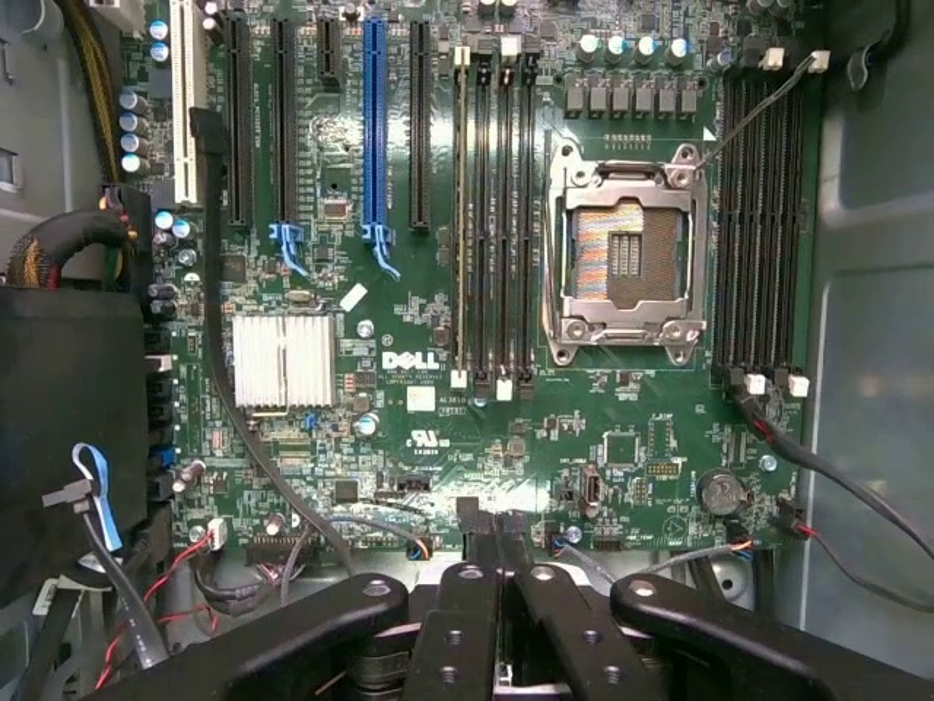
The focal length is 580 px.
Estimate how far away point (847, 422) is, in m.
0.26
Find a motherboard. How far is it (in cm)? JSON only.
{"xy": [504, 291], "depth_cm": 26.8}
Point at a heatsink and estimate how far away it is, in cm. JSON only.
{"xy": [283, 354], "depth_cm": 26.2}
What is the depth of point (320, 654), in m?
0.09
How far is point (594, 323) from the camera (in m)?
0.27
